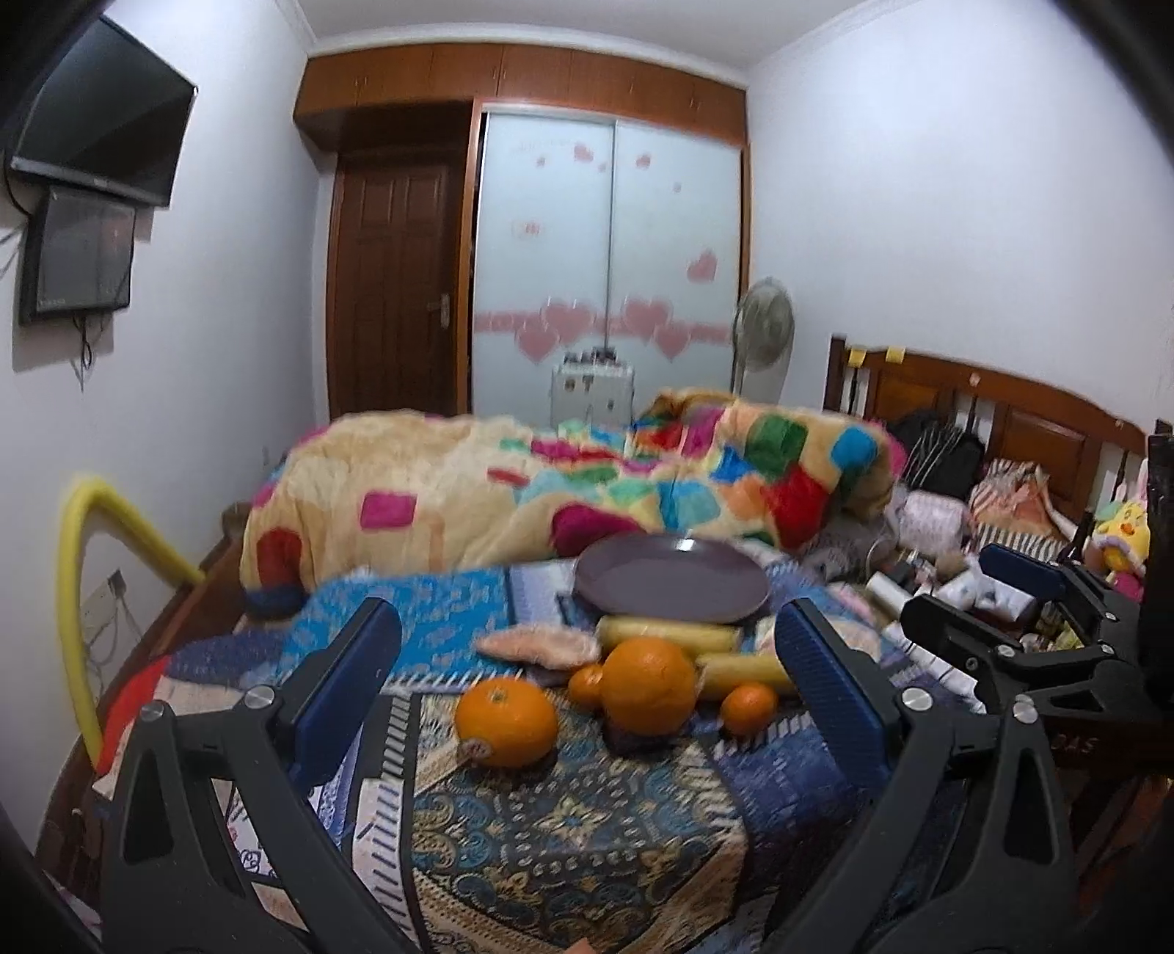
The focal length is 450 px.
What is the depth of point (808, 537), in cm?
75.9
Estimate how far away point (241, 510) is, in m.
1.46
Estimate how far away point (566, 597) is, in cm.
42.5
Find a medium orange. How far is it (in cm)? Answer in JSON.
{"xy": [748, 710], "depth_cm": 24.1}
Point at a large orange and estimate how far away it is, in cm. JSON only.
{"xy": [507, 723], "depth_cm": 22.0}
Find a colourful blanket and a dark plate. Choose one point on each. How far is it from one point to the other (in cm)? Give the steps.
Colourful blanket: pixel (405, 492), depth ≈ 70.8 cm
Dark plate: pixel (629, 574), depth ≈ 45.9 cm
Difference in the image plane ≈ 35.5 cm
Depth difference = 70.8 - 45.9 = 24.9 cm
Straight-line distance = sqrt(difference in the image plane^2 + depth difference^2) = sqrt(35.5^2 + 24.9^2) = 43.4 cm
